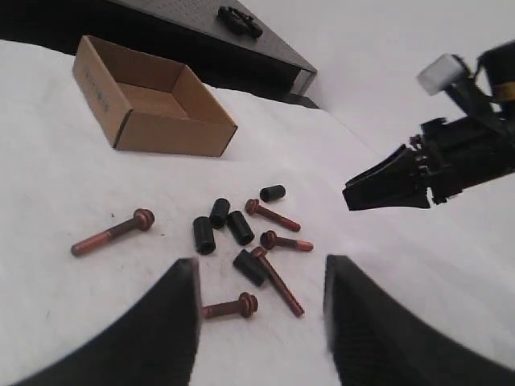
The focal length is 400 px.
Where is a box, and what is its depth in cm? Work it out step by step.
Location: (173, 133)
Endpoints: (78, 85), (234, 132)
Size in the image = sqrt((234 - 78)^2 + (132 - 85)^2) = 163 px
Actual size ≈ 18.8 cm
Depth = focal length * actual size / size in the image = 400 * 18.8 / 163 = 46.1 cm
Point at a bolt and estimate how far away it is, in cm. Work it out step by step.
Location: (108, 234)
Endpoints: (71, 248), (153, 215)
Size in the image = sqrt((153 - 71)^2 + (248 - 215)^2) = 88 px
Actual size ≈ 7.2 cm
Depth = focal length * actual size / size in the image = 400 * 7.2 / 88 = 32.7 cm
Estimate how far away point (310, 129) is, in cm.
78.7
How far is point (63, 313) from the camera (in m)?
0.251
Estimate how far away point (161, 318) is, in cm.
8.3
